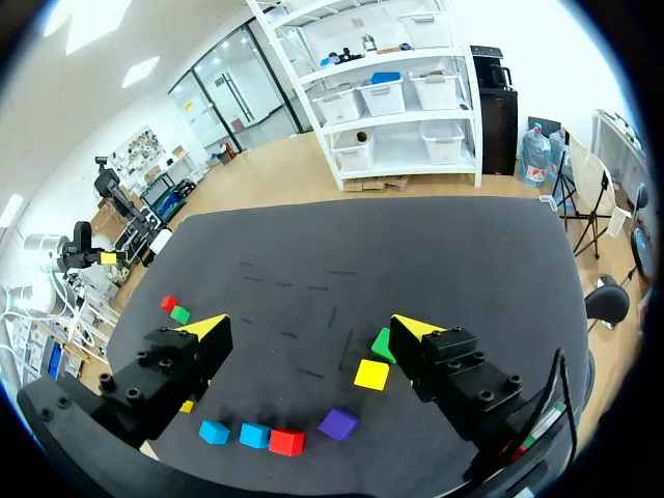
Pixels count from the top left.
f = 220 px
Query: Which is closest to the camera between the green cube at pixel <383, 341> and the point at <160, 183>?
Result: green cube at pixel <383, 341>
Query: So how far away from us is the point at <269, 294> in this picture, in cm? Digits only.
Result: 37.3
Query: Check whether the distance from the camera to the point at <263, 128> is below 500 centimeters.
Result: Yes.
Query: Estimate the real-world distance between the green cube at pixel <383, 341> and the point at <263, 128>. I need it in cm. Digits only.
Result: 392.1
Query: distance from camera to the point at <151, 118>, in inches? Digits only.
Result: 104.6
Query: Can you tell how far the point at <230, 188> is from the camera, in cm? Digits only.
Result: 273.9
